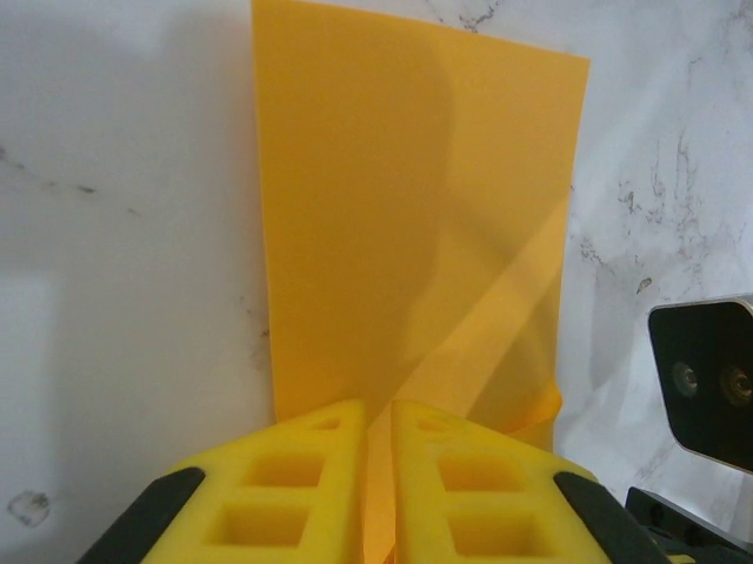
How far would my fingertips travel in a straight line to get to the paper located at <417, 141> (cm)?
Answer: 5.7 centimeters
